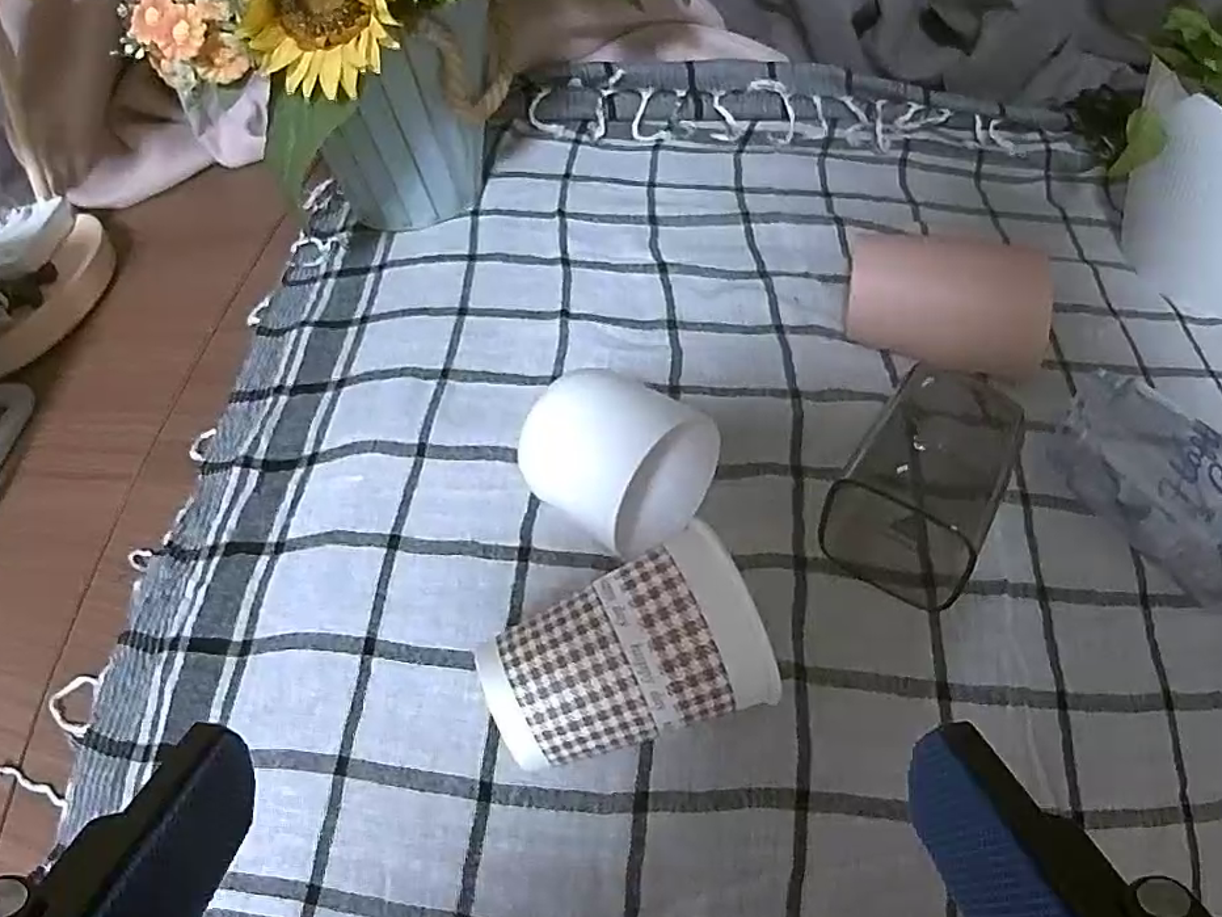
Operator: Reading across the image the way English is read, which one comes later, the pink cup @ column 965, row 306 or the checkered paper cup @ column 666, row 643?
Robot: the pink cup
Operator: Which way should the pink cup @ column 965, row 306 slide to get farther from the centre of the photo, left or right?
Robot: right
